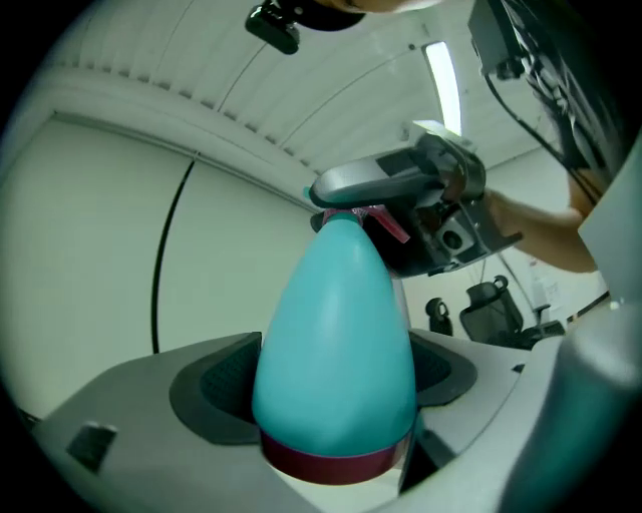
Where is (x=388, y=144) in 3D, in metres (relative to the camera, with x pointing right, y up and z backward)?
(0.749, 1.350, -1.513)

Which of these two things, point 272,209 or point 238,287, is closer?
point 238,287

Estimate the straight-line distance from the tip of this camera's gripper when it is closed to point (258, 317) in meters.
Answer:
1.100

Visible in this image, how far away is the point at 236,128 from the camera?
1021 millimetres

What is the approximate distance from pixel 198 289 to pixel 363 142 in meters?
2.080

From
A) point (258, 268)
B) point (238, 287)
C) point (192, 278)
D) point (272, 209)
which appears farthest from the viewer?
point (272, 209)

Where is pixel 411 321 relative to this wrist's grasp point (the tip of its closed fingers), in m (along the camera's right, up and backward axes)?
(1.121, -0.803, -1.663)

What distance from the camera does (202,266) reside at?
2.721 feet

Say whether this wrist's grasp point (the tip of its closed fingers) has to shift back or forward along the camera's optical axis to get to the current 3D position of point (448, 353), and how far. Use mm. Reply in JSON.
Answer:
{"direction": "back", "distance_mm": 56}

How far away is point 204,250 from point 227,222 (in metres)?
0.299

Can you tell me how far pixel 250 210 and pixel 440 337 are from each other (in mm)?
1473

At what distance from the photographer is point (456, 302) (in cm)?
147.1

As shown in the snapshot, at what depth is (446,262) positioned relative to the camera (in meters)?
0.111

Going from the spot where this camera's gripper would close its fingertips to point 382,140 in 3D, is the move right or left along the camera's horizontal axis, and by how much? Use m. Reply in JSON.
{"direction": "right", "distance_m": 0.648}

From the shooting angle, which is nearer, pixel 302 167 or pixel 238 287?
pixel 238 287

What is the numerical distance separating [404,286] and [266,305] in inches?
70.76

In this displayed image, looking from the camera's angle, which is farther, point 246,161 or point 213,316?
point 246,161

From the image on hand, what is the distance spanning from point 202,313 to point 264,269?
0.564 metres

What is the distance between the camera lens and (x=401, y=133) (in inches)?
41.96

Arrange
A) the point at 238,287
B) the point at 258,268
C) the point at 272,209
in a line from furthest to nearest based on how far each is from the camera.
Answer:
the point at 272,209 → the point at 258,268 → the point at 238,287

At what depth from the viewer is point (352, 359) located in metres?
0.060

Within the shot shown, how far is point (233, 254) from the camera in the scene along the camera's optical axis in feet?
3.347

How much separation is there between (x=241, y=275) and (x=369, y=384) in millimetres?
1165

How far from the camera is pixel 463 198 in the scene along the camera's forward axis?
0.265 ft

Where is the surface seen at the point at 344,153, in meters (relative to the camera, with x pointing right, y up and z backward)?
(0.219, 1.242, -1.621)

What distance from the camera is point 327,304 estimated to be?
0.247 feet

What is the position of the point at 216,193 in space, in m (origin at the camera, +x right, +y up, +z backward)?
(-0.902, 0.516, -1.035)
